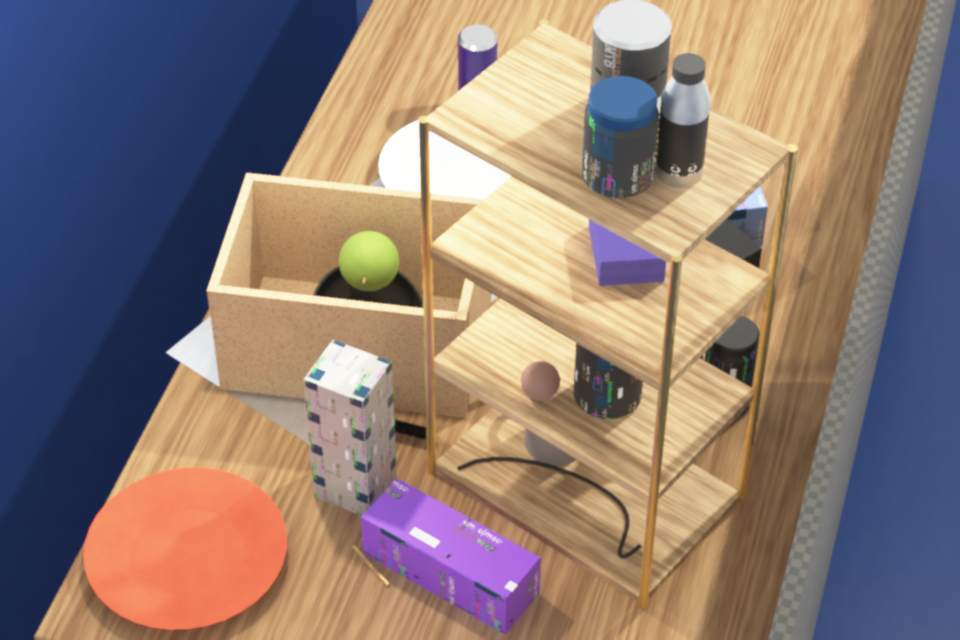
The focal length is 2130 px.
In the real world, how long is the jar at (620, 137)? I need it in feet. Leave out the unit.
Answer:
0.4
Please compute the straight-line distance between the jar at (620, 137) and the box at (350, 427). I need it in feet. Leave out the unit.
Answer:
1.8
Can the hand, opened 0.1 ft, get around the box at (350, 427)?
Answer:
No
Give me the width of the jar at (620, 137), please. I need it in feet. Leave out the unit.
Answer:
0.2
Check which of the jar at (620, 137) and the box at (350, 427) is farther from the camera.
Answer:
box
